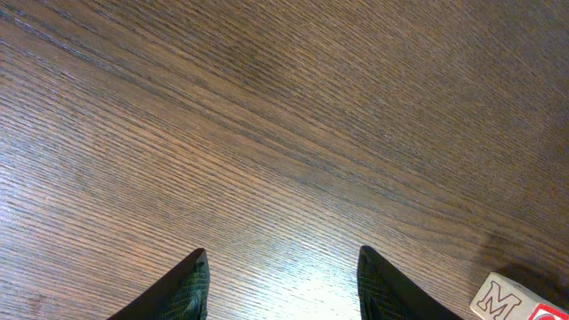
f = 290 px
What is the Euclidean distance from the gripper fingertips to the beige block at pixel column 504, row 301? No need to be exact. Reply in plain English.
Answer:
Measured at the fingertips, my distance to the beige block at pixel column 504, row 301 is 170mm.
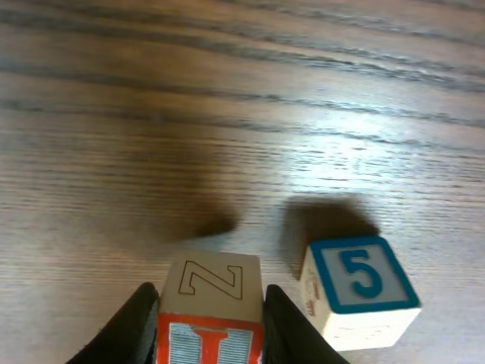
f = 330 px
What is the Euclidean distance from the gripper fingertips to the lower-centre red-faced block at pixel column 209, row 317? No need to be exact. Reply in plain English.
Answer:
Measured at the fingertips, my distance to the lower-centre red-faced block at pixel column 209, row 317 is 13mm.
